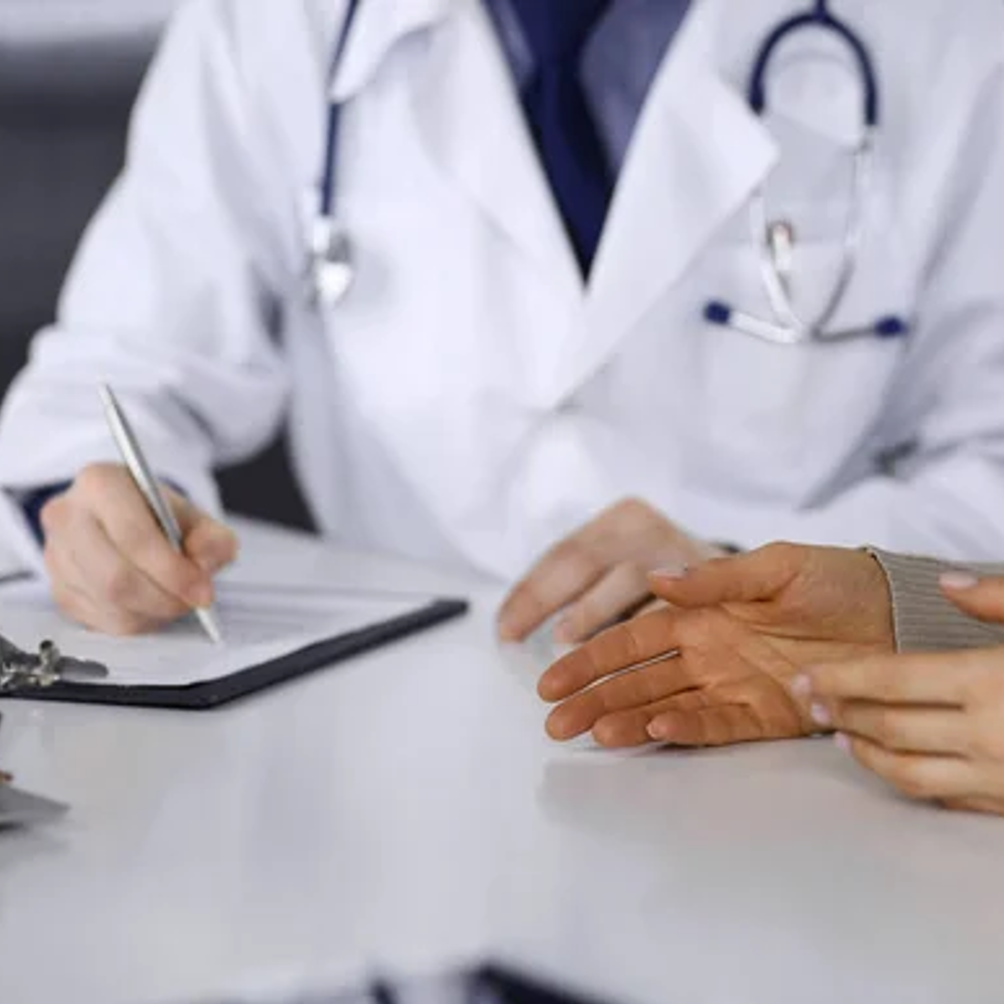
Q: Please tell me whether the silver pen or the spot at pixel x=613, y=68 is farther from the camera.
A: the spot at pixel x=613, y=68
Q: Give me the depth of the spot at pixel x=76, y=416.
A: 1.94 metres
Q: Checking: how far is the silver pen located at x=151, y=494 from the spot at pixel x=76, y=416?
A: 0.29 metres
